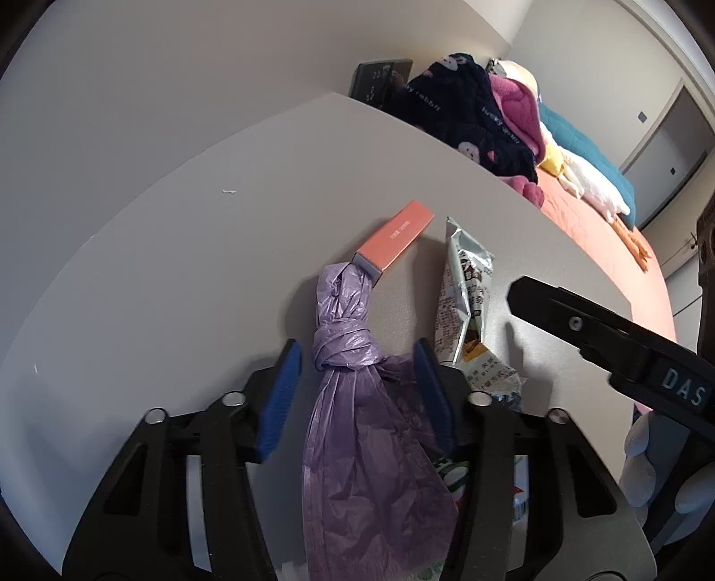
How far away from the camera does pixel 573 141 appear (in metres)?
1.101

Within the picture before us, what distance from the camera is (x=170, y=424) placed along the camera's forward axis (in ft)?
0.201

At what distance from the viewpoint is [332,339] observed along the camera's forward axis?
11.2cm

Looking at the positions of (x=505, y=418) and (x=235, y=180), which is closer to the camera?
(x=505, y=418)

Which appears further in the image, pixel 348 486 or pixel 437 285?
pixel 437 285

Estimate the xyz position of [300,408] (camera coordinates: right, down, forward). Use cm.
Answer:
(-2.8, 5.8, 11.8)

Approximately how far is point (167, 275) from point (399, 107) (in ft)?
1.324

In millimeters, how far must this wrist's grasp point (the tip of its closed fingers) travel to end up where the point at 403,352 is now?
28

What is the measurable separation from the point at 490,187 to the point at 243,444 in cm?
29.2

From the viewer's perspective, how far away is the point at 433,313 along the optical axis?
0.524 ft

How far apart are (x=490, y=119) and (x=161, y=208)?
1.427 feet

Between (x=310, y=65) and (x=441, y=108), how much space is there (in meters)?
0.219

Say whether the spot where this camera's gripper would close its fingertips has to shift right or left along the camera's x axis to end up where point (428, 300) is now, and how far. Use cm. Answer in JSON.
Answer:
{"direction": "right", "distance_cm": 4.2}

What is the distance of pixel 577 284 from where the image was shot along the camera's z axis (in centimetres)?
21.6

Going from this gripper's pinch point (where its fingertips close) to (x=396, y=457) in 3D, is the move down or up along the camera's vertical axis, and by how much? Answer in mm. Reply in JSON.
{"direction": "down", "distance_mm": 27}

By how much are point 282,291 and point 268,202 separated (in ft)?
0.226

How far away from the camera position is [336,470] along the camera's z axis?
0.277ft

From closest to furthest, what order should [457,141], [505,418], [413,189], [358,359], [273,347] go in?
[505,418] < [358,359] < [273,347] < [413,189] < [457,141]

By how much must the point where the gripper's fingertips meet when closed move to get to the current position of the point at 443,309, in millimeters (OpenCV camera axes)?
(47, -21, 16)

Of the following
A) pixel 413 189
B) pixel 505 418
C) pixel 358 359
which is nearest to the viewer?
pixel 505 418

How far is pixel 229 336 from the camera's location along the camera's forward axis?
126 mm

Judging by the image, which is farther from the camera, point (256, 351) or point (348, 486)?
point (256, 351)

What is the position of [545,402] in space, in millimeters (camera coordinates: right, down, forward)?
(130, 82, 146)

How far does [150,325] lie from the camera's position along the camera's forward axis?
116 millimetres

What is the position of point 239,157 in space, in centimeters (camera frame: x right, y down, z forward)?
(-9.6, -10.3, 19.1)

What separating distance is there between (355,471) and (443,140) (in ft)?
1.347

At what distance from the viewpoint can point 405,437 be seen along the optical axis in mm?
88
